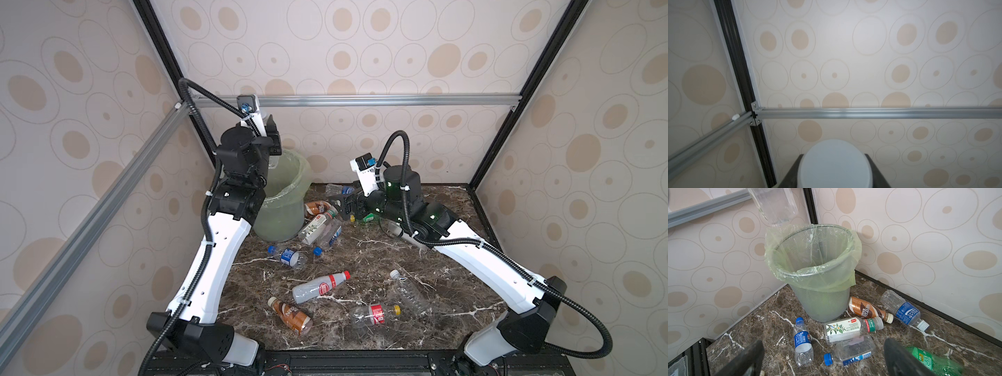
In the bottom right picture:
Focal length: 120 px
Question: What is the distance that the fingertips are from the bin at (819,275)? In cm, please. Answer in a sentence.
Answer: The Euclidean distance from the gripper fingertips to the bin at (819,275) is 21.0 cm.

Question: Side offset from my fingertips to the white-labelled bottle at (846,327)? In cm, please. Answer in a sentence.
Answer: Compared with the fingertips, the white-labelled bottle at (846,327) sits off to the side by 8.0 cm to the right.

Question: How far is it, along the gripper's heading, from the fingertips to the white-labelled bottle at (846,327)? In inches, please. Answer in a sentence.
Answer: The along-axis distance from the fingertips to the white-labelled bottle at (846,327) works out to 9.4 in.

